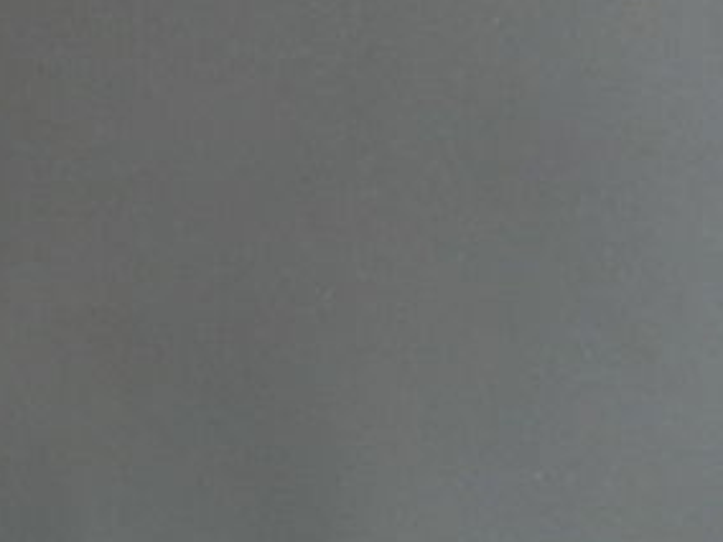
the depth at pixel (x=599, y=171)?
Approximately 0.303 m

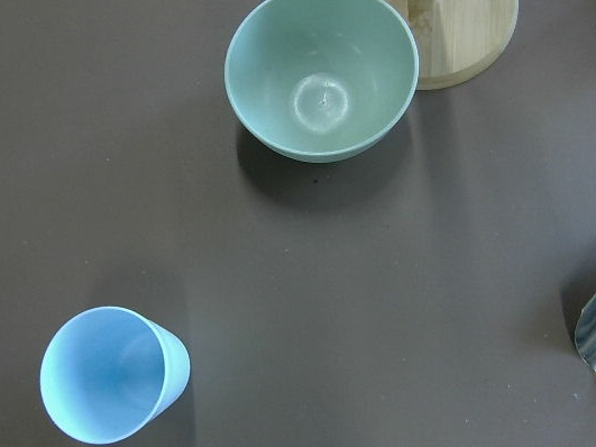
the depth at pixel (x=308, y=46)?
Approximately 0.408 m

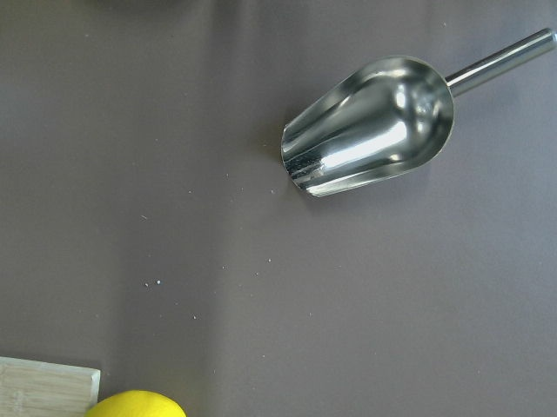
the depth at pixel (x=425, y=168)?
Approximately 0.375 m

